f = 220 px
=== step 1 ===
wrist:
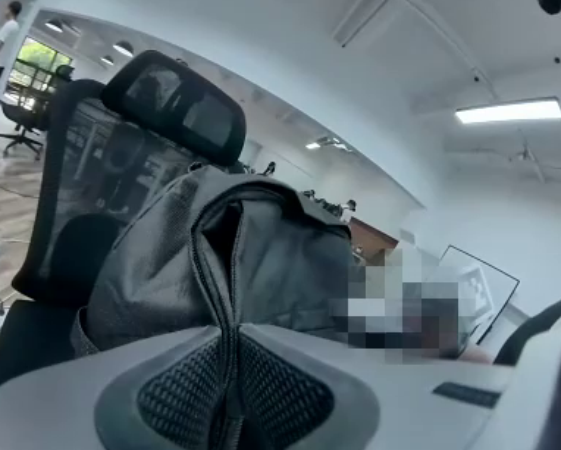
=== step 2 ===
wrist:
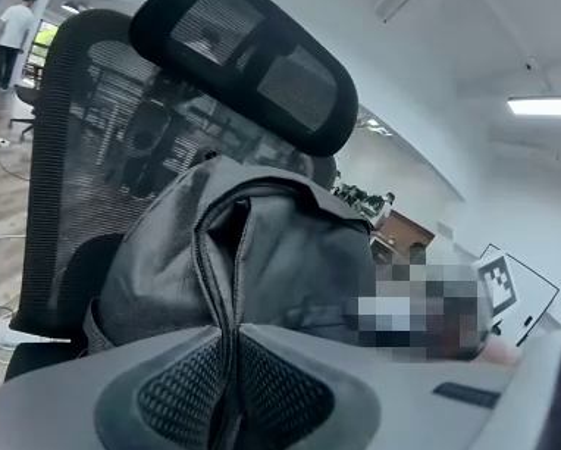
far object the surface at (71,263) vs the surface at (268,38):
the surface at (268,38)
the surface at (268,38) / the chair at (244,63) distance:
0.05 m
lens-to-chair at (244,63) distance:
0.27 m
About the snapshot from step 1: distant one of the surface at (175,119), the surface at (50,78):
the surface at (50,78)
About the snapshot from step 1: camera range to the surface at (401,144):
3.15 m
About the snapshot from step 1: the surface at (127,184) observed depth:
0.42 m
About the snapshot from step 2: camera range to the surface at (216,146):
0.31 m
